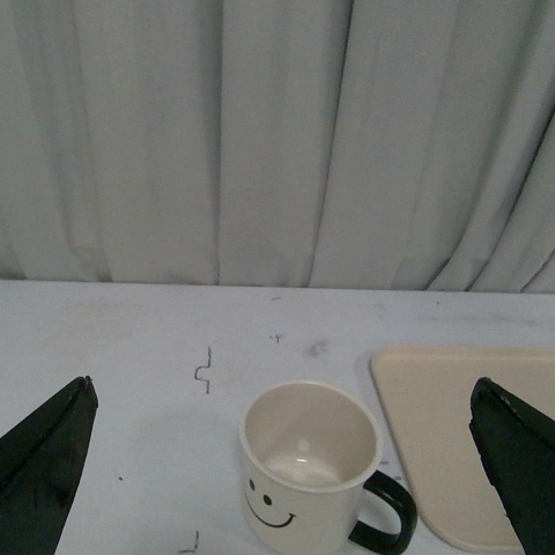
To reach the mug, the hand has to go right.
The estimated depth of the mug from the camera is fifteen inches.
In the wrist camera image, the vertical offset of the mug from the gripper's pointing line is nine inches down.
